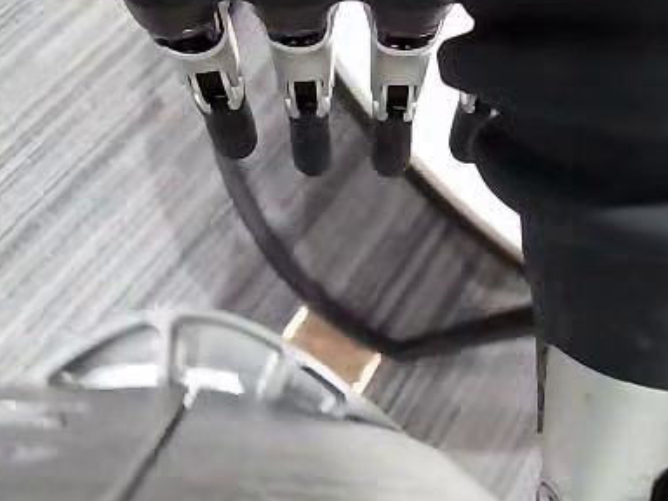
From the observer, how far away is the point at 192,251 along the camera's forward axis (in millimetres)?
602

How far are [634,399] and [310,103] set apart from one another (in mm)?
124

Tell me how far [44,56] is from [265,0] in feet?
2.052

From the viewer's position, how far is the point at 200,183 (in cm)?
62.5

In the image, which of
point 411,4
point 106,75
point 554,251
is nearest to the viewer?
point 554,251

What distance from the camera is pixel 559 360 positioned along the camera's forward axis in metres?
0.085

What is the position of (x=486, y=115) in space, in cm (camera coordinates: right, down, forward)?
(3.8, -3.3, 13.3)

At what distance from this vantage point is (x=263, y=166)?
2.133 feet

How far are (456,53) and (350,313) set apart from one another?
1.853ft

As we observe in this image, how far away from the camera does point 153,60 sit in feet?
2.128

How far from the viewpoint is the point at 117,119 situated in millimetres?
618

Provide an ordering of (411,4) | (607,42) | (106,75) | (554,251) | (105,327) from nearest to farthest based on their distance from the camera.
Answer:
1. (607,42)
2. (554,251)
3. (411,4)
4. (105,327)
5. (106,75)

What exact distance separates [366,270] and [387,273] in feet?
0.091

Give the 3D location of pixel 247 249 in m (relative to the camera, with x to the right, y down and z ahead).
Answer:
(-0.100, 0.000, 0.619)

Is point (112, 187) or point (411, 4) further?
point (112, 187)

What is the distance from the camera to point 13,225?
56.0 centimetres

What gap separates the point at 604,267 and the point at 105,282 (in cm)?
57.2

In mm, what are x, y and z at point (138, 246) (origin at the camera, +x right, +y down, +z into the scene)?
(-212, -3, 588)

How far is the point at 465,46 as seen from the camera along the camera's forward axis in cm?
7.1

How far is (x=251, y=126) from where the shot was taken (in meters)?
0.169

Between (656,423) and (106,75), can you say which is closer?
(656,423)

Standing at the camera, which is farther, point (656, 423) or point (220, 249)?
point (220, 249)

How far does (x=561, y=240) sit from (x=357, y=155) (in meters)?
0.629
